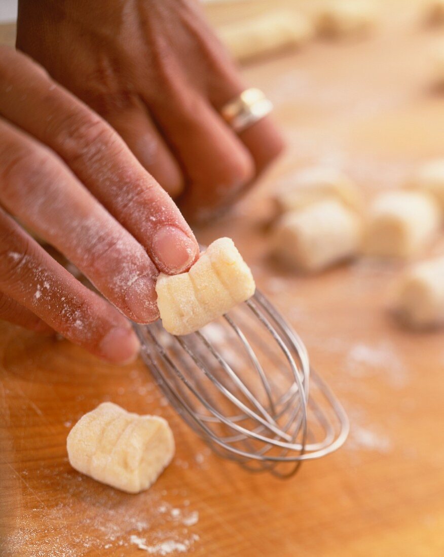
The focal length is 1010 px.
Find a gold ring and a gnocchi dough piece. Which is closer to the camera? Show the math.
Gold ring: at (246, 110), depth ≈ 43.9 cm
Gnocchi dough piece: at (121, 447), depth ≈ 27.3 cm
Compare the depths: 27.3 < 43.9
Answer: gnocchi dough piece
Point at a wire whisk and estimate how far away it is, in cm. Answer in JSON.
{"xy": [247, 389], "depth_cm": 31.5}
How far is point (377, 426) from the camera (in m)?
0.368
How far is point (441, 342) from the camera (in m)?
0.414
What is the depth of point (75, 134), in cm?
24.8
